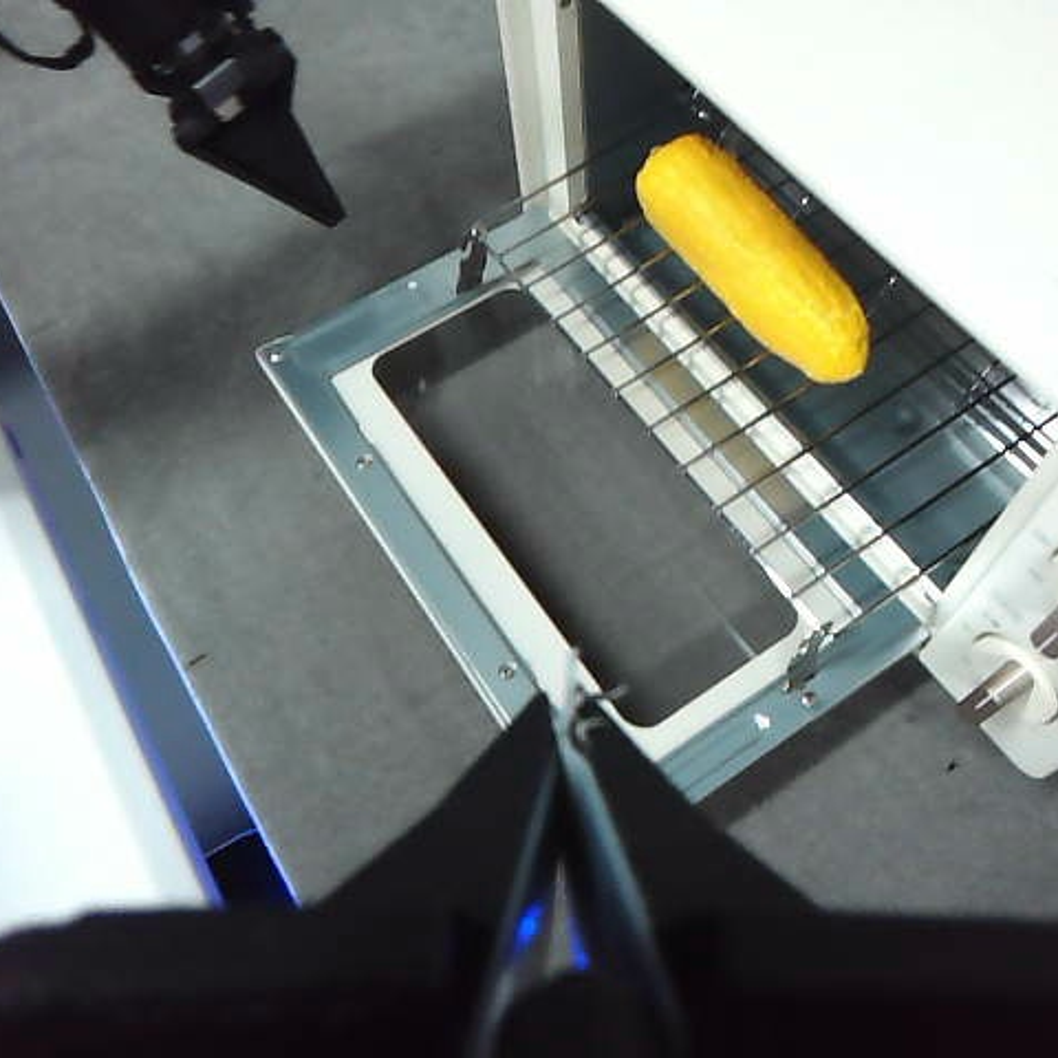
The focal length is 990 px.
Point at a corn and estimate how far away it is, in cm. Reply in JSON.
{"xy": [704, 203], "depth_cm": 41.2}
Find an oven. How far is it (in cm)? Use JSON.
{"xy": [688, 534], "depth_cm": 47.1}
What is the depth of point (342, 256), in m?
0.556
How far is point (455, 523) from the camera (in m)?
0.439
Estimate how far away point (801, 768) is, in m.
0.420
